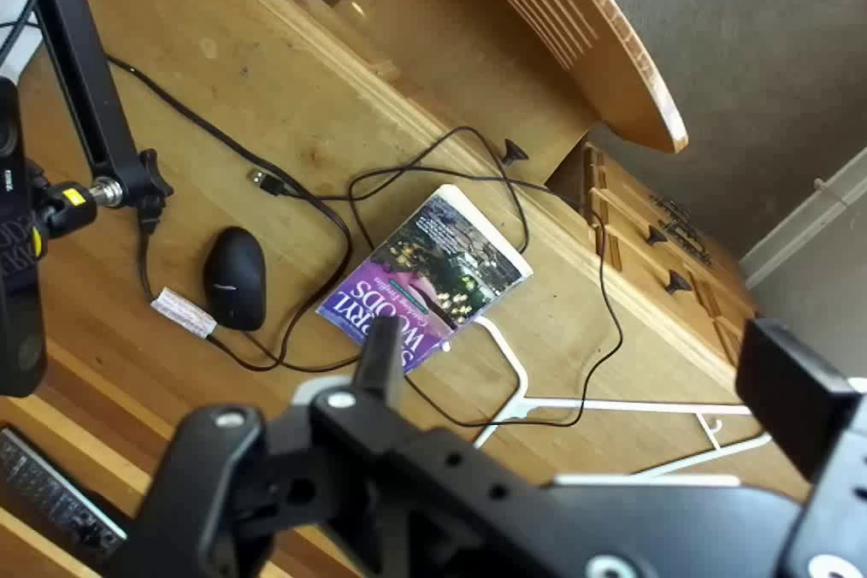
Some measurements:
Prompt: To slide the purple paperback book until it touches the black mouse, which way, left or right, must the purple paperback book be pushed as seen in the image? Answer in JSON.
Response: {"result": "left"}

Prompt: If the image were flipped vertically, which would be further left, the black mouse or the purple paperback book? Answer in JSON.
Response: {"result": "the black mouse"}

